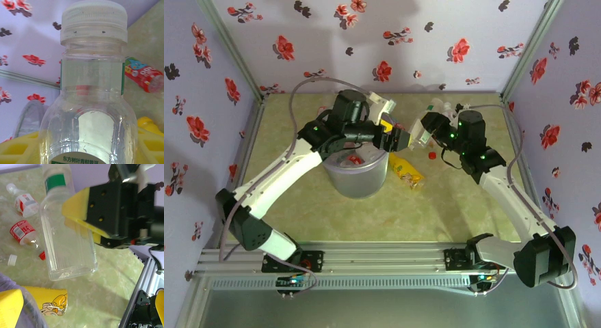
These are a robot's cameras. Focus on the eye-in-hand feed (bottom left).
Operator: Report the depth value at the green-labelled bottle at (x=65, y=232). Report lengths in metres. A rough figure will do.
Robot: Estimated at 0.17 metres.
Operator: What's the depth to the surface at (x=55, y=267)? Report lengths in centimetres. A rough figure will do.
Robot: 17 centimetres from the camera.
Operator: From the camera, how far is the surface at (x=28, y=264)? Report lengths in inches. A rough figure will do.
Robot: Estimated at 16 inches.
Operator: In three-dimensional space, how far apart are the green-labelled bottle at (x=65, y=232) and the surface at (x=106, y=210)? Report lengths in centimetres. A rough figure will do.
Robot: ~6 centimetres
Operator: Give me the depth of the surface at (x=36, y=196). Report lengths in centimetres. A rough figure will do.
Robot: The surface at (x=36, y=196) sits about 56 centimetres away.
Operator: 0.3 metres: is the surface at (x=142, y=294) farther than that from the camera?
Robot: yes
